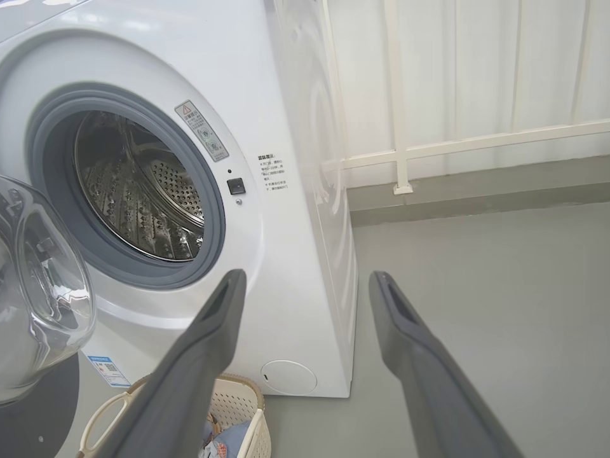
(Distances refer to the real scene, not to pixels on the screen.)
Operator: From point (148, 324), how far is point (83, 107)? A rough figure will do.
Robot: 0.38 metres
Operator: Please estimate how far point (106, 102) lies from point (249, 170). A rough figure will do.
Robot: 0.21 metres
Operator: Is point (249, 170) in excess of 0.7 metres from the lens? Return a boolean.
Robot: false
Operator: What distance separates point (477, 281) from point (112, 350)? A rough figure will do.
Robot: 0.91 metres
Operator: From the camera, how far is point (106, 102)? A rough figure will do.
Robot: 0.41 metres
